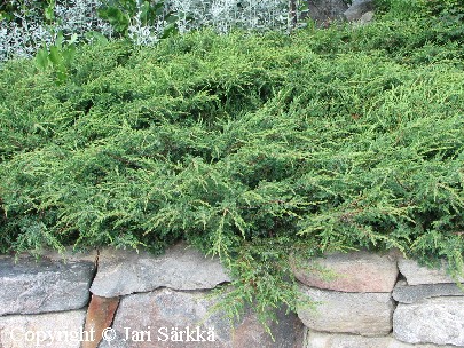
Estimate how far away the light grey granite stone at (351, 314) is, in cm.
230.3
